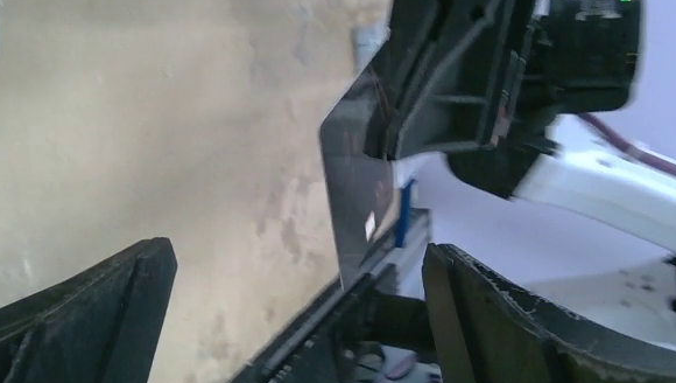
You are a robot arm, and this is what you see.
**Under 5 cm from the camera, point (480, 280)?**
nope

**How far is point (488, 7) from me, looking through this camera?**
Looking through the camera, point (488, 7) is about 22 cm away.

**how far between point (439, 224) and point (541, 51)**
Point (439, 224) and point (541, 51) sit about 62 cm from each other.

